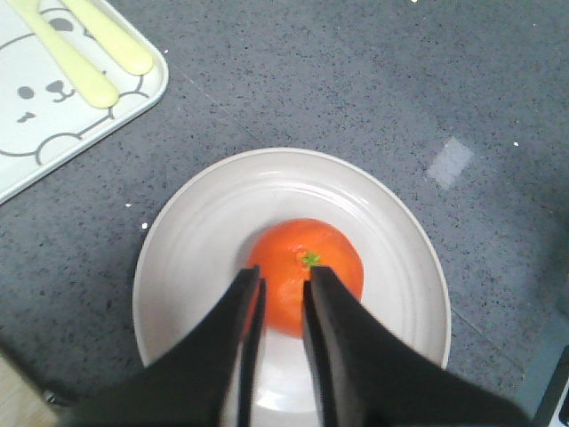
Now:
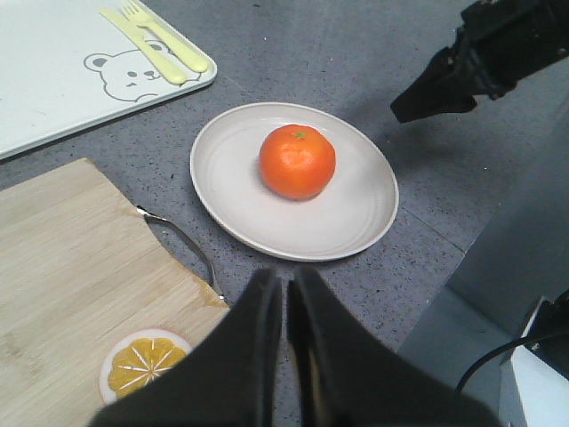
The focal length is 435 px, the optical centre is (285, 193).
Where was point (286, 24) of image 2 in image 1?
out of view
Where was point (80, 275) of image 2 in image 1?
out of view
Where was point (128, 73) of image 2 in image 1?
[19, 91]
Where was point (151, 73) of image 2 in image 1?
[59, 86]
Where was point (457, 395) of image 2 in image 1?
on the gripper
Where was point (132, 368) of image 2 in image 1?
out of view
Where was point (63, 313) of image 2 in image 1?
out of view
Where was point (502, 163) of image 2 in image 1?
out of view
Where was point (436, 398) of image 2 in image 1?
on the gripper
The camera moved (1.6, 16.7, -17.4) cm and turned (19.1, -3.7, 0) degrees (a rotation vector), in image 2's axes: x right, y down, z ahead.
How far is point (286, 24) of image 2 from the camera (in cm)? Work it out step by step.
Match in image 1: out of view, so can't triangulate
Estimated depth ≈ 64.8 cm
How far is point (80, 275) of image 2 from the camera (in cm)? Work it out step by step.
Match in image 1: out of view, so can't triangulate
Estimated depth ≈ 30.7 cm
